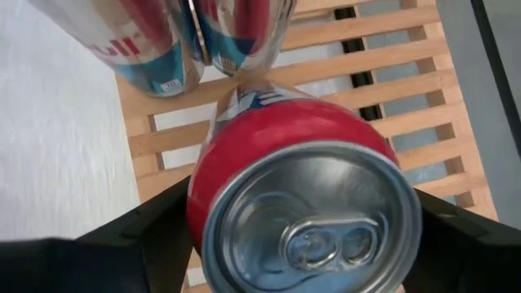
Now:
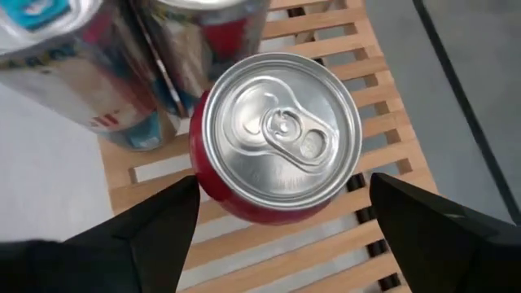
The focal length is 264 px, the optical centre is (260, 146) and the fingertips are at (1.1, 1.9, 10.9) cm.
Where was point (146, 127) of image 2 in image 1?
[168, 63]
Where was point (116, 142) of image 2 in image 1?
[134, 82]
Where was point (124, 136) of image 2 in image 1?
[145, 73]
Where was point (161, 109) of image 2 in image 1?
[185, 47]
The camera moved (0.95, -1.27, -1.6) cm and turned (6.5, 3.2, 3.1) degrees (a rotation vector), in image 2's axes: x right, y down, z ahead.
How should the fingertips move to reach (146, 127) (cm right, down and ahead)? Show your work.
Same point in image 1: (168, 63)
Lens distortion: small
Without the rotation = (168, 63) rotated by (-6.5, -3.2, -3.1) degrees = (150, 99)
Disparity in y = 99 - 127 = -28 px
Pixels from centre = 99 - 146 = -47 px
Depth = (focal length × move down - pixels from centre × move ahead) / disparity = (264 × (-1.27) - (-47) × (-1.6)) / (-28) = (-335.28 - 75.2) / (-28) = -410.48 / (-28) = 14.7 cm
Right of the camera = (x - centre x) × depth / focal length = (146 - 260) × 14.7 / 264 = -6.3 cm
Down from the camera = (y - centre y) × depth / focal length = (127 - 146) × 14.7 / 264 = -1.1 cm
From the fingertips = (right, down, depth) - fingertips = (-6.3, -1.1, 14.7) - (1.1, 1.9, 10.9) = (-7.4, -3.0, 3.8) cm
Would the fingertips close on that exact spot? no
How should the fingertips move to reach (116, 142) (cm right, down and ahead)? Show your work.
Same point in image 1: (134, 82)
Lens distortion: small
Without the rotation = (134, 82) rotated by (-6.5, -3.2, -3.1) degrees = (116, 119)
Disparity in y = 119 - 142 = -23 px
Pixels from centre = 119 - 146 = -27 px
Depth = (focal length × move down - pixels from centre × move ahead) / disparity = (264 × (-1.27) - (-27) × (-1.6)) / (-23) = (-335.28 - 43.2) / (-23) = -378.48 / (-23) = 16.5 cm
Right of the camera = (x - centre x) × depth / focal length = (116 - 260) × 16.5 / 264 = -9.0 cm
Down from the camera = (y - centre y) × depth / focal length = (142 - 146) × 16.5 / 264 = -0.2 cm
From the fingertips = (right, down, depth) - fingertips = (-9.0, -0.2, 16.5) - (1.1, 1.9, 10.9) = (-10.1, -2.1, 5.6) cm
Would the fingertips close on that exact spot? no
